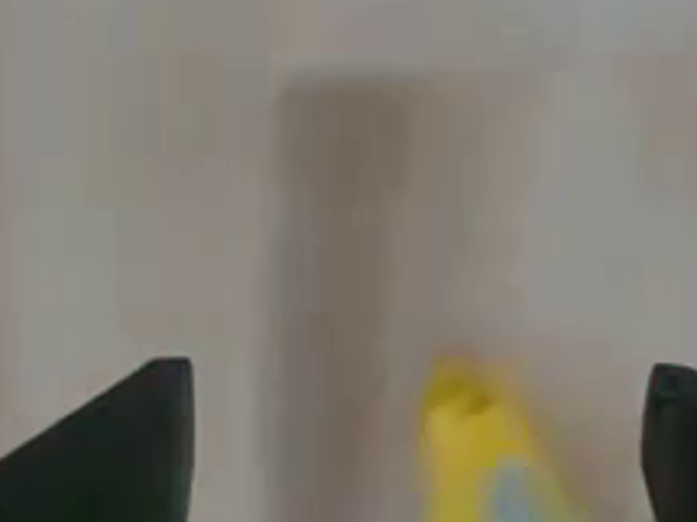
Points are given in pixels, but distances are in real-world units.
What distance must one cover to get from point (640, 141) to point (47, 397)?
11.5cm

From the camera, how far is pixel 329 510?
197 mm

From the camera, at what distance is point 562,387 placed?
0.19 m

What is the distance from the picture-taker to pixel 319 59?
17.4cm

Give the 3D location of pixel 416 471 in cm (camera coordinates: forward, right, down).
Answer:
(19.3, 1.2, 3.8)

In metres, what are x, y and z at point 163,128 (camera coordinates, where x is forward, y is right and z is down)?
(0.179, -0.032, -0.023)

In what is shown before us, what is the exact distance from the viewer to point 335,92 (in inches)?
6.90

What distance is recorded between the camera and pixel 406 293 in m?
0.18

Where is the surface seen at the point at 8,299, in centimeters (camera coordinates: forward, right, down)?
(18.9, -6.2, 0.7)

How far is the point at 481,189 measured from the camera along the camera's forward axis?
0.585 ft

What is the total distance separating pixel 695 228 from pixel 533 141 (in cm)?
3.1

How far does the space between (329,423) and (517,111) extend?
65 mm

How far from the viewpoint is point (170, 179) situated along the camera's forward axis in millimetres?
181

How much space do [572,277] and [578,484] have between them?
0.04m

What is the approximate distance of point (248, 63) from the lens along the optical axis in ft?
0.57

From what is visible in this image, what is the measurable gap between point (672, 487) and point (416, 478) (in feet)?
0.33

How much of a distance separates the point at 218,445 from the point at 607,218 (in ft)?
0.27

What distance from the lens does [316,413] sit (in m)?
0.19
